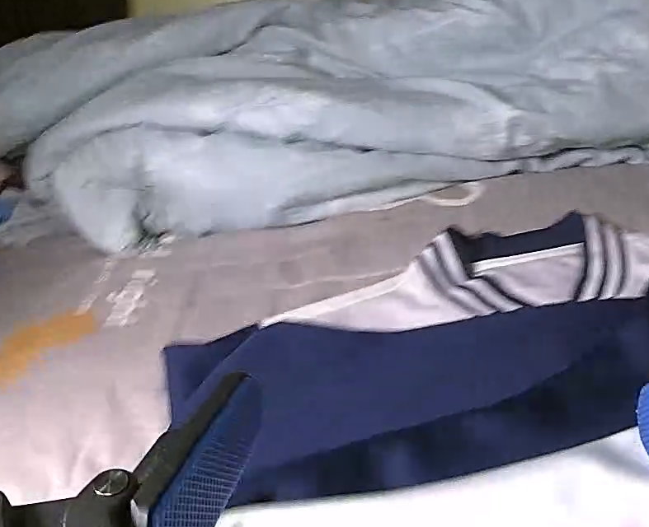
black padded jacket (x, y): not in this picture
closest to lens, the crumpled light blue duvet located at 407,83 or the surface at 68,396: the surface at 68,396
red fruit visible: 0
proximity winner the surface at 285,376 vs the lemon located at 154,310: lemon not visible
